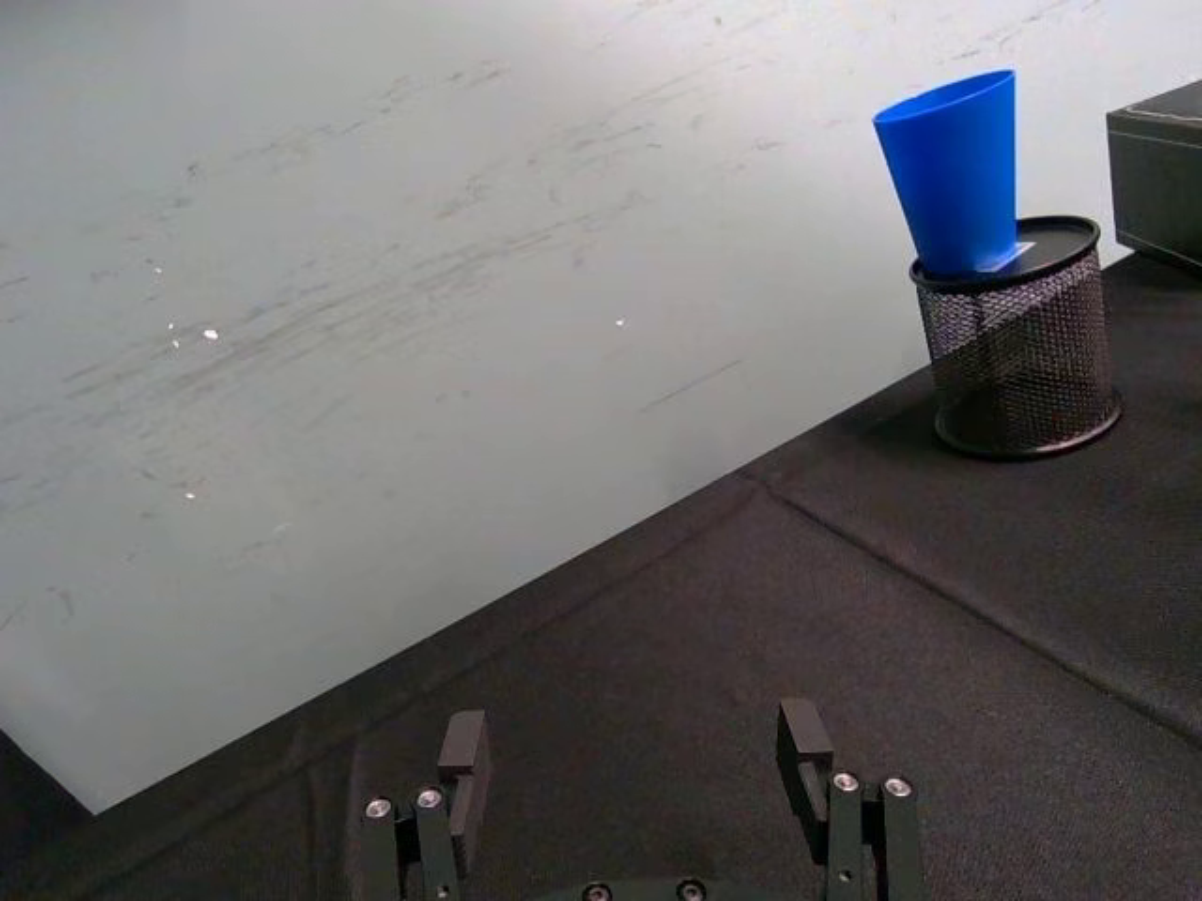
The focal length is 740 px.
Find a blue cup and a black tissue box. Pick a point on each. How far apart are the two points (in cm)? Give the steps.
Blue cup: pixel (949, 136), depth ≈ 32.8 cm
Black tissue box: pixel (1154, 132), depth ≈ 46.2 cm
Gap across the image ≈ 20.1 cm
Depth gap = 46.2 − 32.8 = 13.4 cm
Distance = √(gap across the image² + depth gap²) = √(20.1² + 13.4²) = 24.2 cm
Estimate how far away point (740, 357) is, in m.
0.742
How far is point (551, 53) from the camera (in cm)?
60.3
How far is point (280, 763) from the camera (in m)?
0.376
